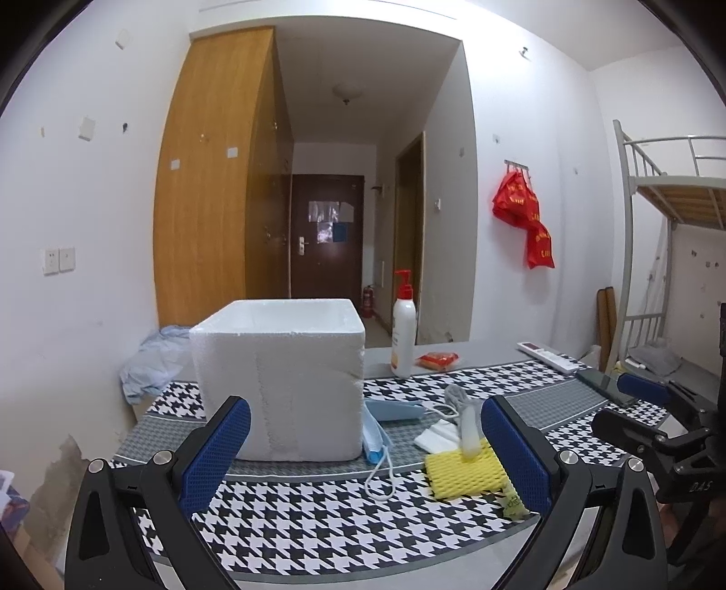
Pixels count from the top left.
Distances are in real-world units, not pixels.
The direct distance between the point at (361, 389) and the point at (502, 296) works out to 1.54 meters.
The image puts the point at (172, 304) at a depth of 1.33 meters.
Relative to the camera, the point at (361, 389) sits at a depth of 0.28 meters.
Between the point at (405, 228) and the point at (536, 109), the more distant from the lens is the point at (405, 228).
